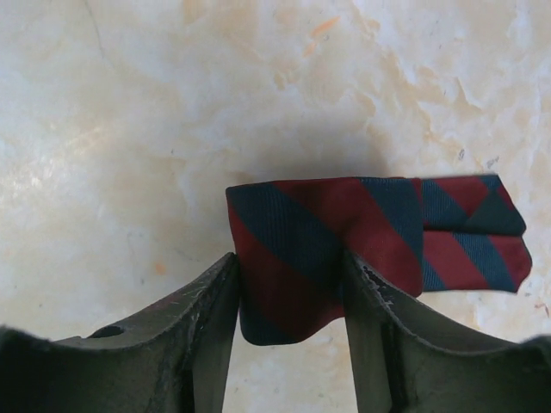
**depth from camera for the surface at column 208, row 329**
The surface at column 208, row 329 sits about 9.6 centimetres away.

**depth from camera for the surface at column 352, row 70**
The surface at column 352, row 70 sits about 17.2 centimetres away.

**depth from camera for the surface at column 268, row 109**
The surface at column 268, row 109 sits about 16.4 centimetres away.

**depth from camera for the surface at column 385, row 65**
The surface at column 385, row 65 sits about 17.7 centimetres away.

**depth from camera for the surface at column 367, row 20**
The surface at column 367, row 20 sits about 16.9 centimetres away.

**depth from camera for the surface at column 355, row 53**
The surface at column 355, row 53 sits about 17.1 centimetres away.

